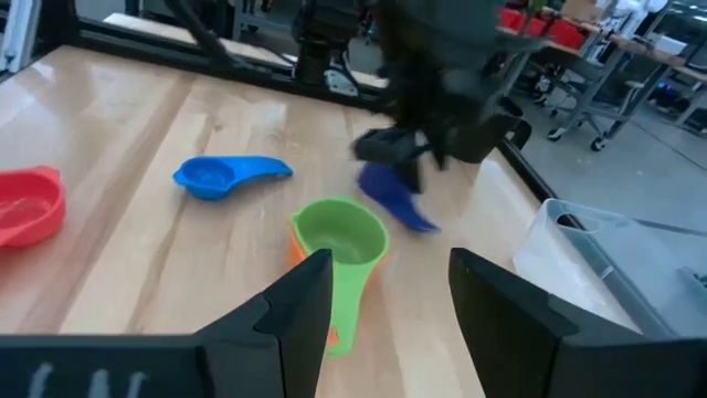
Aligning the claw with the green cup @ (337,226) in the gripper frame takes 2.7 centimeters left and 7.6 centimeters down.
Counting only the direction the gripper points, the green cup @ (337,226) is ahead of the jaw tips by 19.4 centimeters.
